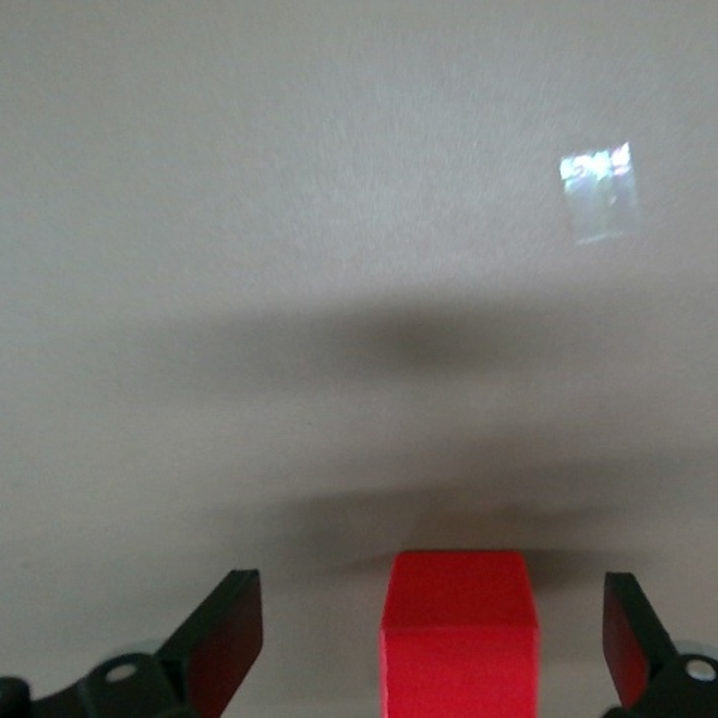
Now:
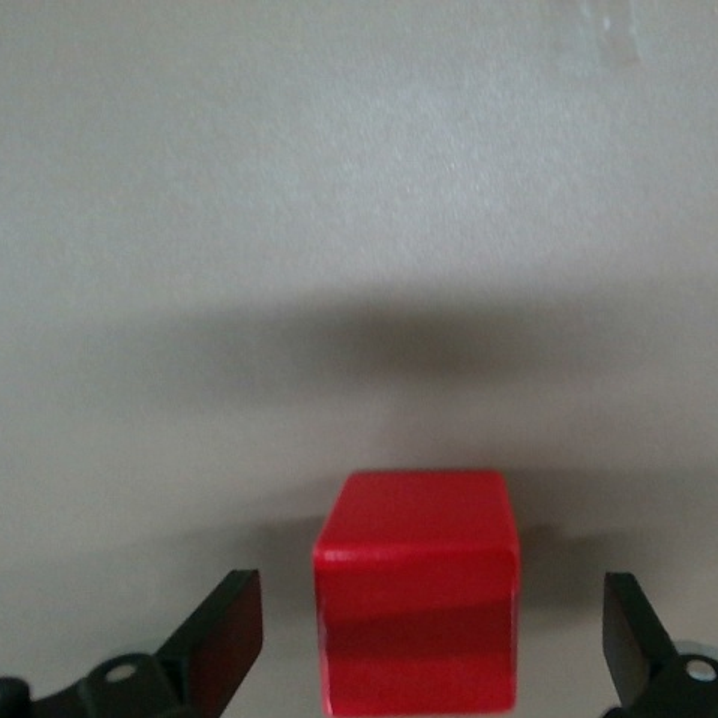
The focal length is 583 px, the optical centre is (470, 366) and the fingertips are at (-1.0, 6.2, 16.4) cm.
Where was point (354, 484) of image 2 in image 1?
[405, 562]
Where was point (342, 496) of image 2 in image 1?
[395, 574]
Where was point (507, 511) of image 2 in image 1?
[529, 596]
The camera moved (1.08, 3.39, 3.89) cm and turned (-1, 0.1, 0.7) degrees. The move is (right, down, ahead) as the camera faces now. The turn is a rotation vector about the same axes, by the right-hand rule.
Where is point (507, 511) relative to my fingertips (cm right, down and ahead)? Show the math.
Match in image 1: (529, 596)
Lens distortion: small
Corrected for the turn = (529, 596) rotated by (1, -0.1, -0.7) degrees = (530, 584)
Parallax in y = 584 - 511 = 73 px
Pixels from centre = 584 - 366 = 218 px
Depth = (focal length * move down - pixels from centre * move ahead) / parallax = (583 * 3.39 - 218 * 3.89) / 73 = (1976.37 - 848.02) / 73 = 1128.35 / 73 = 15.5 cm
Right of the camera = (x - centre x) * depth / focal length = (507 - 470) * 15.5 / 583 = 1.0 cm
Down from the camera = (y - centre y) * depth / focal length = (511 - 366) * 15.5 / 583 = 3.9 cm
Offset = (right, down, depth) - fingertips = (1.0, 3.9, 15.5) - (-1.0, 6.2, 16.4) = (2.0, -2.3, -0.9) cm
Between the fingers? no
